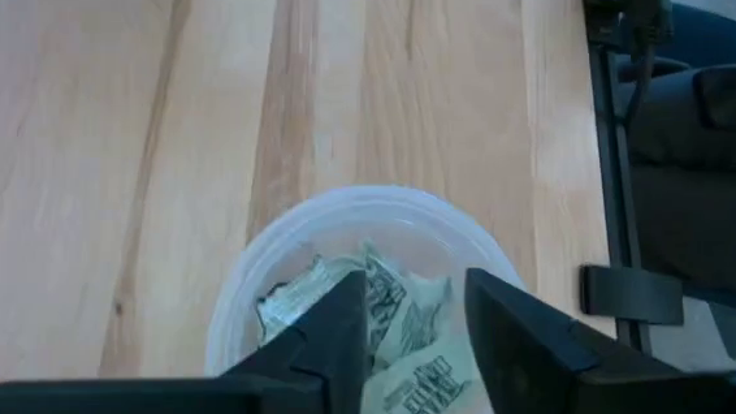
The direct distance between point (x=507, y=322) and the black frame rail at (x=618, y=128) works out to 209 millimeters.
Relative to the camera, point (x=256, y=181) sits at a depth of 184 millimeters.
Point (x=507, y=322) has a depth from the camera of 79 millimeters.
The distance between the camera and the black frame rail at (x=618, y=128) comes out to 239 millimeters.
Between point (x=386, y=352) and point (x=260, y=365), the distance is 95 millimeters.
